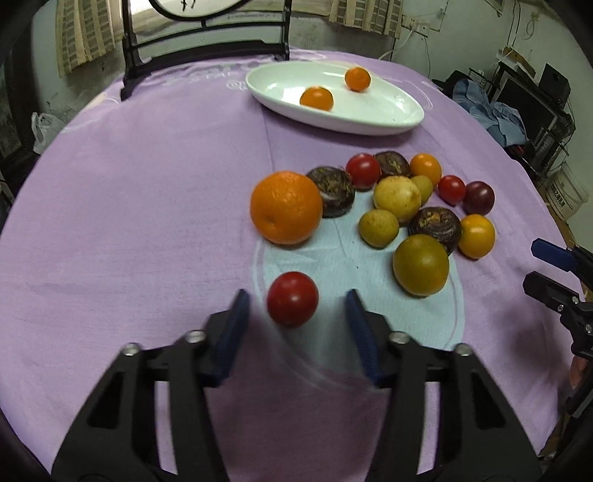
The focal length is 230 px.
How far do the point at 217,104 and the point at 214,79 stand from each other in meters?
0.106

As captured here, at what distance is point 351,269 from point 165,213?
0.142 meters

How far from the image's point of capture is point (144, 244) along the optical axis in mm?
138

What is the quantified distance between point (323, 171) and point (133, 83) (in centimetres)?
48.3

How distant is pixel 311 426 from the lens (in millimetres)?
89

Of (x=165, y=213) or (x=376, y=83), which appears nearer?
(x=165, y=213)

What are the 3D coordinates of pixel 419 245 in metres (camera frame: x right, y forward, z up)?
(0.075, 0.124, -0.006)

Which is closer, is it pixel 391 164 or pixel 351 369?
pixel 351 369

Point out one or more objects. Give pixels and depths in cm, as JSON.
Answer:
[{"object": "big orange", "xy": [285, 207], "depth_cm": 12.5}, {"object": "small red tomato", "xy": [292, 298], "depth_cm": 10.7}]

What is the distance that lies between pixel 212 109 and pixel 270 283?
23.7 cm

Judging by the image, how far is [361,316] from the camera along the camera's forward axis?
3.63 inches

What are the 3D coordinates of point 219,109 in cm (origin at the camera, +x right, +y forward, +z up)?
(-9.7, 24.6, 15.9)

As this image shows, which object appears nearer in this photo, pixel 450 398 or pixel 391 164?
pixel 450 398

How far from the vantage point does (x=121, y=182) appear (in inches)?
6.61

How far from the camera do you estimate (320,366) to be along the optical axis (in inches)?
4.30

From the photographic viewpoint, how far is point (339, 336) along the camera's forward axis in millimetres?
120

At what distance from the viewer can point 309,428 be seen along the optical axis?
88 mm

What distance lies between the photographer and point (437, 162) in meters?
0.187
